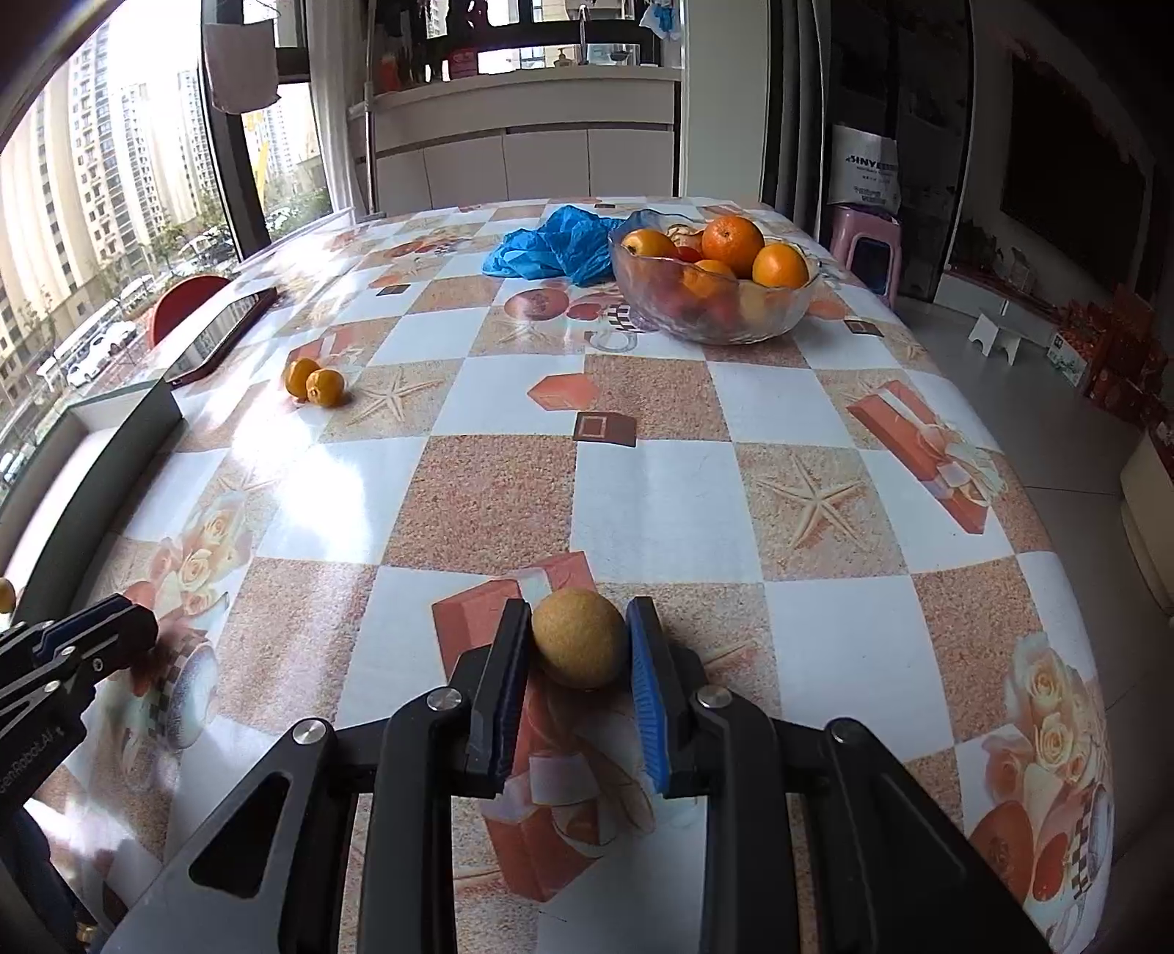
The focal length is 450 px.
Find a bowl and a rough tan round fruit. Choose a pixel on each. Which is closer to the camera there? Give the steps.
Bowl: at (690, 303), depth ≈ 20.4 cm
Rough tan round fruit: at (580, 634), depth ≈ 10.6 cm
Comparison: 10.6 < 20.4
Closer to the camera: rough tan round fruit
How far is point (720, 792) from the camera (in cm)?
5.7
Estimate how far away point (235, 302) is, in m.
0.354
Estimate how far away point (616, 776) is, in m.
0.100
